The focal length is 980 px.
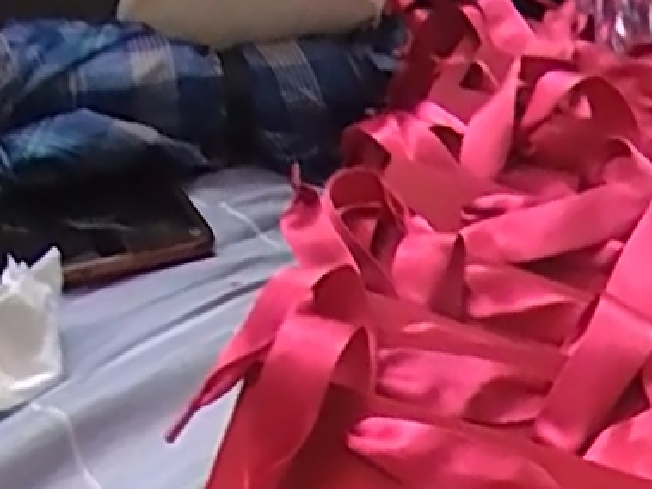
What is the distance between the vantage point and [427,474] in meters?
0.293

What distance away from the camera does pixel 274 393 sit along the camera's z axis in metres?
0.298

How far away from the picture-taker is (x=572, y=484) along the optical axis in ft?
0.946

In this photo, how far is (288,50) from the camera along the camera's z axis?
0.529m

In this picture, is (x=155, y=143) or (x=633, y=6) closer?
(x=155, y=143)

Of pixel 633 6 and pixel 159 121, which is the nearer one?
pixel 159 121

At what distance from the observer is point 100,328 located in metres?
0.423

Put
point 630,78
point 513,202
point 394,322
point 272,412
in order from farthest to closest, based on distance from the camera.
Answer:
point 630,78
point 513,202
point 394,322
point 272,412

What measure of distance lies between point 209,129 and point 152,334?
0.146 metres

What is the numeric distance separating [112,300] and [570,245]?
0.201 m

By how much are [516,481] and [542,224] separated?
130 mm

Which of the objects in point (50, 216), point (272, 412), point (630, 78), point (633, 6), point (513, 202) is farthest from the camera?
point (633, 6)

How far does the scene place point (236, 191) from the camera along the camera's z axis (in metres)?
0.515

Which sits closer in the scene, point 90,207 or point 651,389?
point 651,389

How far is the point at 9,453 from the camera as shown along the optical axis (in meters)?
0.345

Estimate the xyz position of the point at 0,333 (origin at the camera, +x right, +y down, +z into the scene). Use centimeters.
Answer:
(-12.7, 3.5, 37.9)

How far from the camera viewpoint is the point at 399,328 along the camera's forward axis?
343 mm

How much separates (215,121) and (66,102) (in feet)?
0.262

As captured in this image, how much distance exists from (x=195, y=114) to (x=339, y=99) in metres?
0.089

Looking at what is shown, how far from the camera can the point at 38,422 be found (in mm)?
358

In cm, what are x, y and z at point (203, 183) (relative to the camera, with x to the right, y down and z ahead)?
(-6.7, -3.3, 53.6)

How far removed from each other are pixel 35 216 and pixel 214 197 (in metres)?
0.097

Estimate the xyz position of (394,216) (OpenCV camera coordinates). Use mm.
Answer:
(26, -11, 379)
